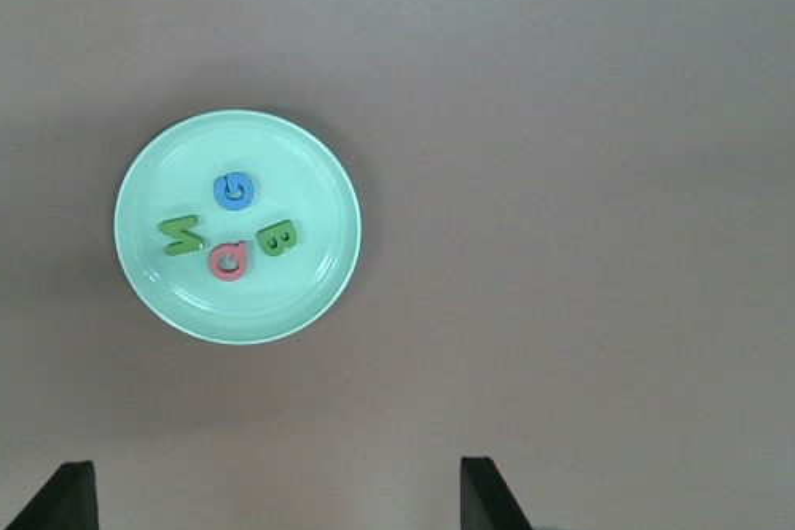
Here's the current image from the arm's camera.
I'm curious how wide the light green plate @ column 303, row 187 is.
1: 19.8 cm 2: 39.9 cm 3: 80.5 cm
1: 19.8 cm
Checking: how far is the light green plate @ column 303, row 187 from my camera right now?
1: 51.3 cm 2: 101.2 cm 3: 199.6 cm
1: 51.3 cm
